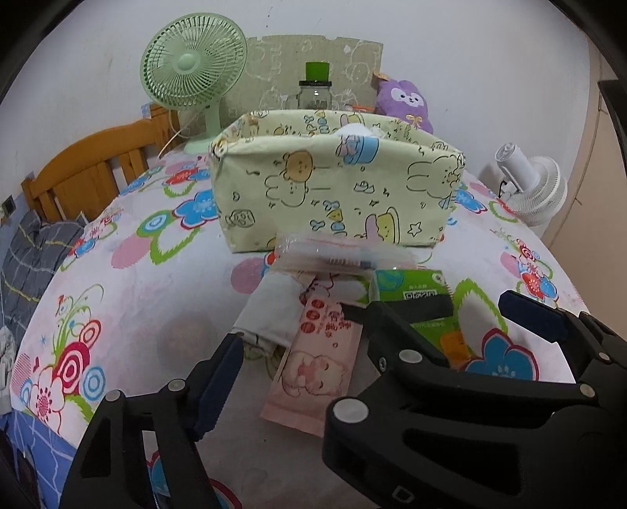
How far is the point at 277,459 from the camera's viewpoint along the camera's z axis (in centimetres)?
9.7

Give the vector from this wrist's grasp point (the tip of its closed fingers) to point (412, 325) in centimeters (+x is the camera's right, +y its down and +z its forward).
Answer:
(5.7, -0.4, 0.0)

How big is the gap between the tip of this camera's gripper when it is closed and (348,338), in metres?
0.023

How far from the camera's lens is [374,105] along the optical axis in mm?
544

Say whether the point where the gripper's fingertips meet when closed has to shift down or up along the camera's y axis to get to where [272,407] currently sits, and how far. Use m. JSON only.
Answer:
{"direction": "down", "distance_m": 0.035}

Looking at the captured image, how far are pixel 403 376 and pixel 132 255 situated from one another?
268 mm

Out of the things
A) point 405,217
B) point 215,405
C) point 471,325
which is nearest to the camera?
point 215,405

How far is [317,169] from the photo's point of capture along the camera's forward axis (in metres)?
0.154

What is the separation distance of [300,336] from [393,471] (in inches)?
4.23

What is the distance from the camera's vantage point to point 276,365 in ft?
0.452

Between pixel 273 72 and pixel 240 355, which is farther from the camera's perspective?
pixel 273 72

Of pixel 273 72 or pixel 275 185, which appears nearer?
pixel 275 185

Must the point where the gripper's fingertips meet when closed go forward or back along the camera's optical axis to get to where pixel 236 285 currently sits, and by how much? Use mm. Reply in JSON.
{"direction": "forward", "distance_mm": 50}

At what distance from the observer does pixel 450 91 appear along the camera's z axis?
0.489 metres

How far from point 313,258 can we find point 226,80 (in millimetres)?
427

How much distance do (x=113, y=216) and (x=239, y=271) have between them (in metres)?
0.259

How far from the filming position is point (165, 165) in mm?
398

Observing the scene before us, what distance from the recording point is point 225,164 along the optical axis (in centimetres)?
13.8

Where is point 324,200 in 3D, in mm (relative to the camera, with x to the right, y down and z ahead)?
(6, -54, 173)

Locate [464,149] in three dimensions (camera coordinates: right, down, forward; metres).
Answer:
(0.505, -0.423, 0.629)

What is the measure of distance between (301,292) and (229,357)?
0.086 metres

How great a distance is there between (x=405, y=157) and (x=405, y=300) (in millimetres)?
100

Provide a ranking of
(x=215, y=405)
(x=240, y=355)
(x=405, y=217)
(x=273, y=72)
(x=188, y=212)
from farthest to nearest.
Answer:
(x=273, y=72), (x=188, y=212), (x=405, y=217), (x=240, y=355), (x=215, y=405)

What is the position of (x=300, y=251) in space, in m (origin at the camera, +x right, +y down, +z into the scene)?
(-0.010, -0.014, 0.156)

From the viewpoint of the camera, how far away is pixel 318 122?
0.252 m

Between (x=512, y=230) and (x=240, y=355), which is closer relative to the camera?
(x=240, y=355)

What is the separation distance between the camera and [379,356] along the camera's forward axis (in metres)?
0.080
